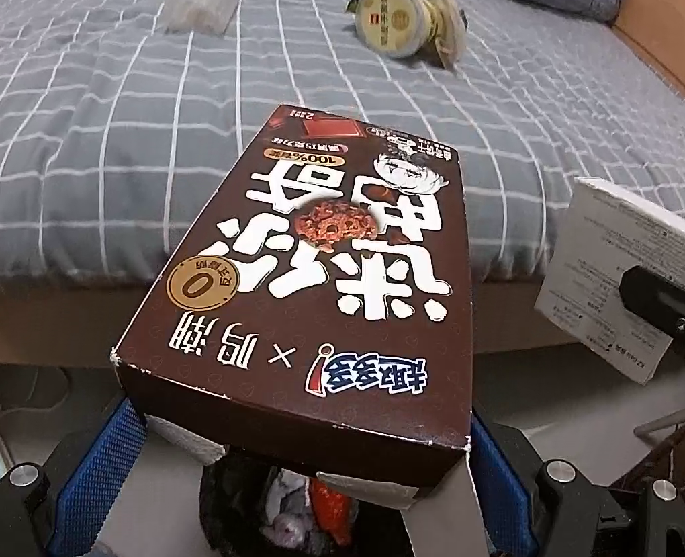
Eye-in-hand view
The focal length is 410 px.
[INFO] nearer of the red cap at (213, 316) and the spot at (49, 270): No red cap visible.
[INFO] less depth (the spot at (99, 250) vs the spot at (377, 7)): The spot at (99, 250).
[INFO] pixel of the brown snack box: (313, 286)
